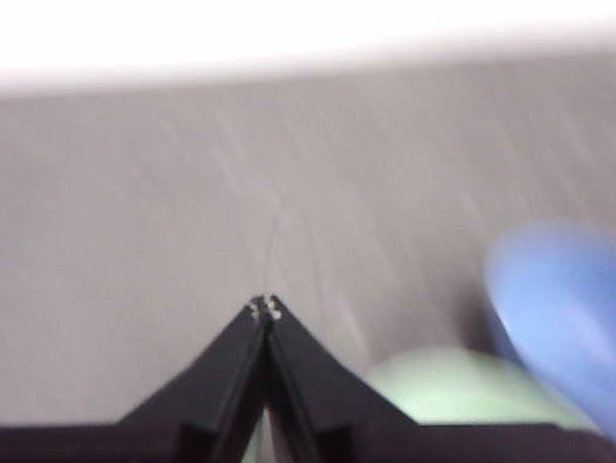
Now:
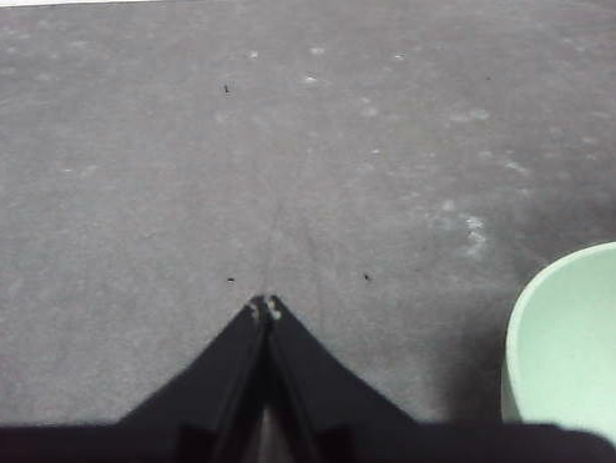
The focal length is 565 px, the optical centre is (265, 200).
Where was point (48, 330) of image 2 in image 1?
hidden
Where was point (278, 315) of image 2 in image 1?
on the gripper
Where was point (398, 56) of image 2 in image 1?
[299, 143]
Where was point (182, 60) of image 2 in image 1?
[118, 152]
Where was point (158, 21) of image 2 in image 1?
[94, 107]
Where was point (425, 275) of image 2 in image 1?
hidden
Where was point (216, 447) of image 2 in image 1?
on the gripper
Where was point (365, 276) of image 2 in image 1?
hidden
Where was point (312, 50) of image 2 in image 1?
[229, 138]
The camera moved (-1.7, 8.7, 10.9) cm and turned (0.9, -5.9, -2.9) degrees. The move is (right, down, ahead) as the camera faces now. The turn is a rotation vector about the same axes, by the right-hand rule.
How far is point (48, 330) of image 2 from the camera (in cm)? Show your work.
In image 1: hidden, so can't triangulate
Estimated depth ≈ 28.2 cm
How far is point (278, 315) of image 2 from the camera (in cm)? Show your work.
In image 1: it moves with the camera, so can't triangulate
Estimated depth ≈ 11.8 cm
